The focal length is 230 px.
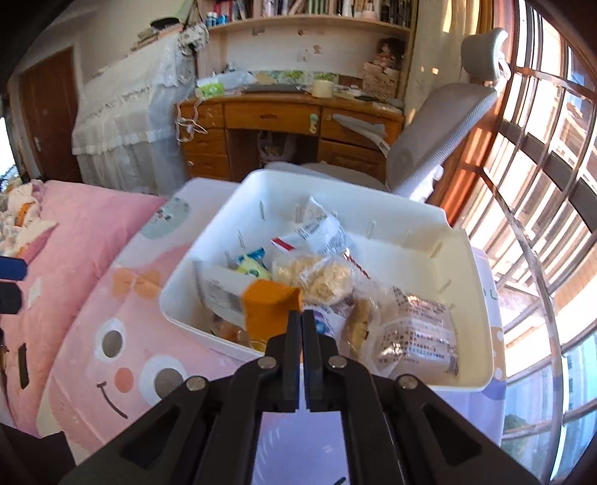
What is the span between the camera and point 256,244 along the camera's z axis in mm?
337

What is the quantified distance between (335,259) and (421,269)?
176 mm

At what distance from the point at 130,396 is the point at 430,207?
46.7cm

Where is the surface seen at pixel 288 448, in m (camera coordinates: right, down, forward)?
(-0.010, 0.189, 0.167)

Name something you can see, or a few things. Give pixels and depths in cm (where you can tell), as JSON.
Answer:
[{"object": "white-and-orange snack packet", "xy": [258, 302]}, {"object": "white bin", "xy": [179, 295], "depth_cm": 19.8}]

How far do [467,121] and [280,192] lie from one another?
0.350 metres

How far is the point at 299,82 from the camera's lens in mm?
1156

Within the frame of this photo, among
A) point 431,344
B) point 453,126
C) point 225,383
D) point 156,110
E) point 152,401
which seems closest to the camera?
point 225,383

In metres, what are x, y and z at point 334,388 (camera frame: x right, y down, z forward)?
(0.013, 0.047, 0.071)

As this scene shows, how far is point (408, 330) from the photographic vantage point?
0.165 metres

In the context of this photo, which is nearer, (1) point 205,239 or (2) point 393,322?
(2) point 393,322

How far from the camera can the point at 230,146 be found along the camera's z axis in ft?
3.633

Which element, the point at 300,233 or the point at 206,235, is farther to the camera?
the point at 300,233

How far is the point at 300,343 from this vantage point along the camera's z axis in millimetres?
91

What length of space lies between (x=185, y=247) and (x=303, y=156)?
1.247 m

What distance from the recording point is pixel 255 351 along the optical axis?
0.154m

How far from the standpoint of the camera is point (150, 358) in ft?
0.710

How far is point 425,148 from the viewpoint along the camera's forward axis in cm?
42.3
